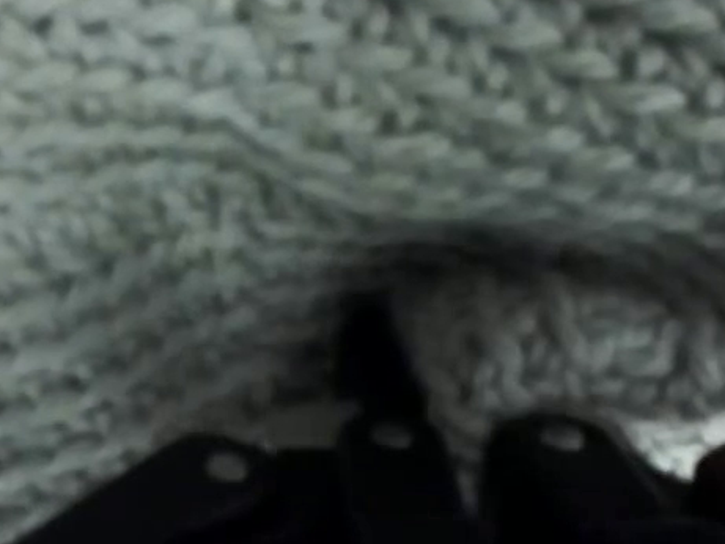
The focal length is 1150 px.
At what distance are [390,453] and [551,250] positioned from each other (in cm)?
3.8

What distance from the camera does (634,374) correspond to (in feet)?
0.48

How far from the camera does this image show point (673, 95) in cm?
13.3

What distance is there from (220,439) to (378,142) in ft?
0.13

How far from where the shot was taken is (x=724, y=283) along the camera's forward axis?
0.481 ft

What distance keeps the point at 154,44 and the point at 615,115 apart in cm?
5.3

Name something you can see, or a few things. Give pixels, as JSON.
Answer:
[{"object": "cloth", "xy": [202, 54]}]

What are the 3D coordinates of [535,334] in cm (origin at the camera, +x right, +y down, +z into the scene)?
(2.0, 0.7, 14.4)

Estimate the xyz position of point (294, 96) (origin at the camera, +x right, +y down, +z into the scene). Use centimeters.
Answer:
(-0.8, -2.1, 13.5)

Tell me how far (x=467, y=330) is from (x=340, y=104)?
32 millimetres

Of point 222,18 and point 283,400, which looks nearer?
point 222,18

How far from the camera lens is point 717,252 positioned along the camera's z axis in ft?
0.47

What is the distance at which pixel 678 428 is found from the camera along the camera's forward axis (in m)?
0.15

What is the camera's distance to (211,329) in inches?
5.97

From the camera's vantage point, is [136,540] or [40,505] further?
[40,505]

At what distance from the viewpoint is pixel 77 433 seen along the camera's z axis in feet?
0.49

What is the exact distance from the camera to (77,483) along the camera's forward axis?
0.15 m
